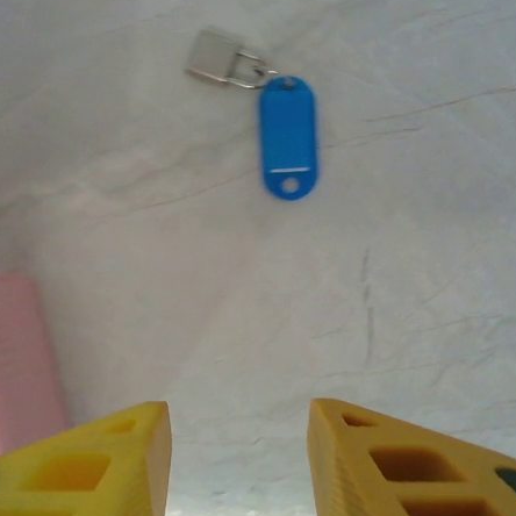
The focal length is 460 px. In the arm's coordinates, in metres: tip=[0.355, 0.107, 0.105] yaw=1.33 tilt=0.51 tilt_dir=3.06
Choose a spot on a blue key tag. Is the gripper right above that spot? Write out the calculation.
Blue key tag: at (288, 138)
Spot straight below the gripper: (256, 350)
Offset right in the picture ≈ 0.015 m
Offset up in the picture ≈ 0.083 m
Picture right, in the arm's axes = (cos(yaw), sin(yaw)) = (cos(1.33), sin(1.33)) = (0.238, 0.971)
Picture up, in the arm's axes = (-sin(yaw), cos(yaw)) = (-0.971, 0.238)
Move = offset right × picture right + offset up × picture up = 0.015 × (0.238, 0.971) + 0.083 × (-0.971, 0.238) = (-0.077, 0.034) m
Target = tip + move = (0.355, 0.107) + (-0.077, 0.034) = (0.278, 0.141) m
Distance to move = √((-0.077)² + 0.034²) = 0.084 m
Lined up (within 0.02 m)? 0.084 ≥ 0.02, so no
